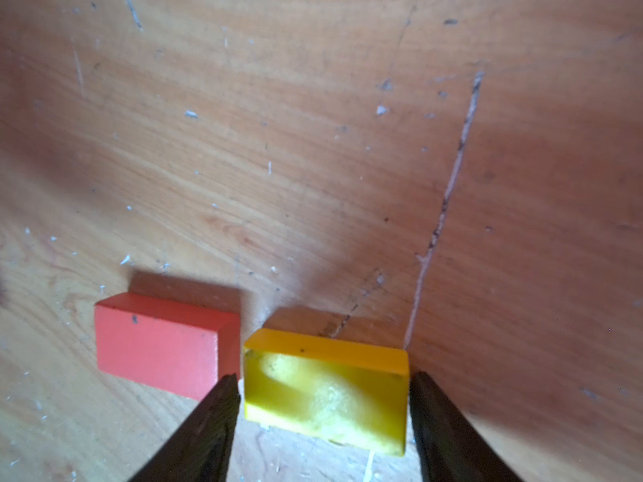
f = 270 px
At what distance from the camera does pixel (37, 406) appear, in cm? ~17.1 cm
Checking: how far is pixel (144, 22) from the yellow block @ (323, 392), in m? ~0.153 m
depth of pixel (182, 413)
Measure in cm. ~13.6 cm
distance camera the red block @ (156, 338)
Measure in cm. ~11.1 cm
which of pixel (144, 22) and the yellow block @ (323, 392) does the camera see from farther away pixel (144, 22)
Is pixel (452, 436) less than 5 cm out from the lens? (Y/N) N
